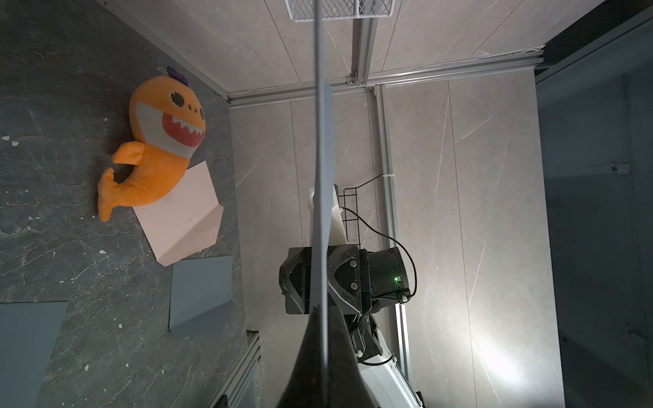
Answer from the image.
The front-to-back separation from the spot at pixel (188, 226) back to the spot at pixel (277, 387) is 29.7 centimeters.
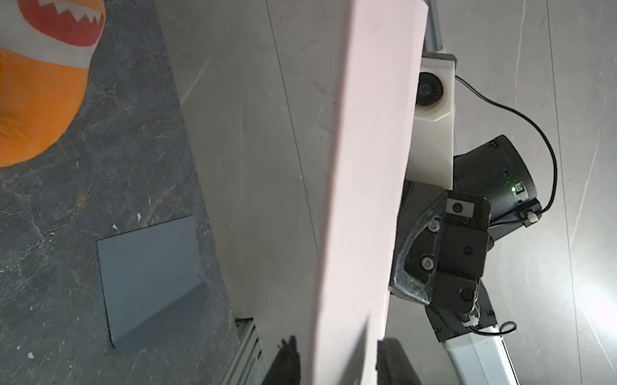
The front-to-back separation from the spot at pixel (95, 325) back to the spot at pixel (234, 129) is 32.2 centimeters.
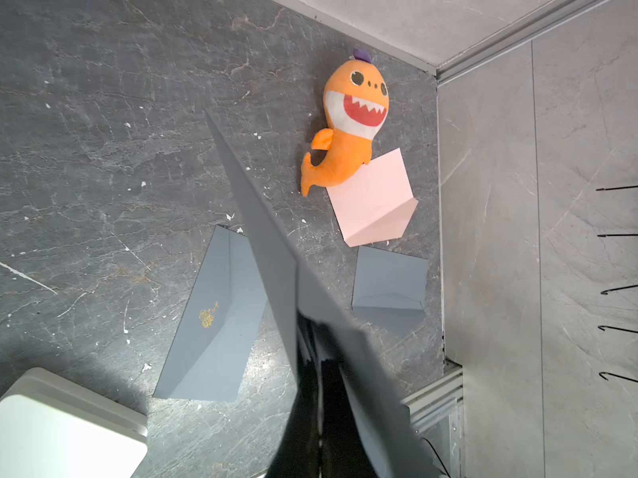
The front-to-back separation from the spot at pixel (101, 100) back to the spot at pixel (512, 198) is 29.1 centimeters.
